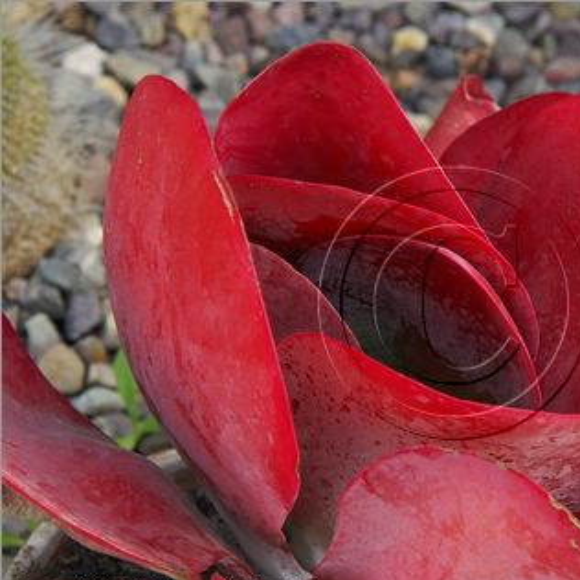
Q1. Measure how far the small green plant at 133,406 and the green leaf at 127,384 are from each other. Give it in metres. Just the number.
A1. 0.009

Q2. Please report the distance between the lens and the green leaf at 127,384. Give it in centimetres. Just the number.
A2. 70.1

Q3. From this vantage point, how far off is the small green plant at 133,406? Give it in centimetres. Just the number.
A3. 70.6

